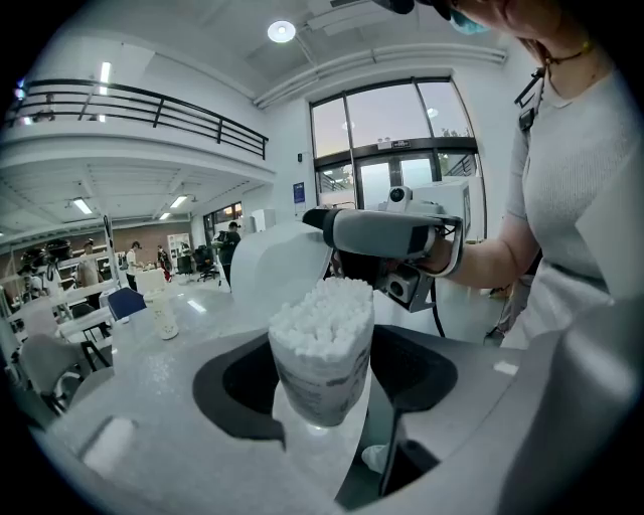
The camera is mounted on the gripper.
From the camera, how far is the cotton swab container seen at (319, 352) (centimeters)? around 7.0 cm
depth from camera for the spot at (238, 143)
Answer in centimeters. around 273.0 cm
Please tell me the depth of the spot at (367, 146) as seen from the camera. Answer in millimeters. around 2752 mm
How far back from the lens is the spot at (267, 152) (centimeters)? around 350.4 cm
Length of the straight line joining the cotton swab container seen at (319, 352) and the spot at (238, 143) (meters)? around 4.156 m
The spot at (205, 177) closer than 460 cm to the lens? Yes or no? yes
